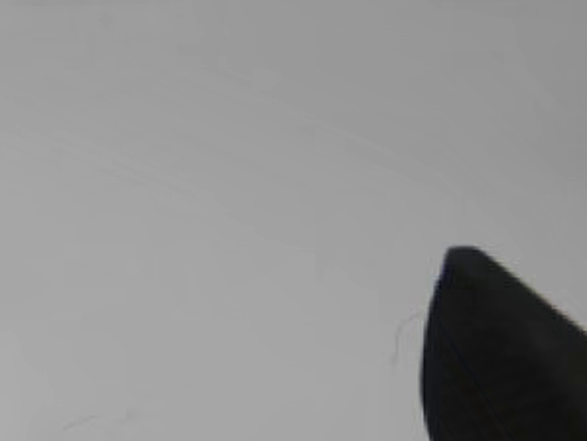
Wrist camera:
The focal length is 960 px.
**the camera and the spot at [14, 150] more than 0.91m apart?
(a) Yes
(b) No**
(b) No

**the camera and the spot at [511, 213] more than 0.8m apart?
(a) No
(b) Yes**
(a) No

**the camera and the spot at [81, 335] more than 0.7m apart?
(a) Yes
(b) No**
(b) No

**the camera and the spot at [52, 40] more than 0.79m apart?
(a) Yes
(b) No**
(b) No

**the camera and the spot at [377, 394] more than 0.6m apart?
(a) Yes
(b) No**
(b) No

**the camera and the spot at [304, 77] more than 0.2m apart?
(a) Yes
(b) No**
(a) Yes

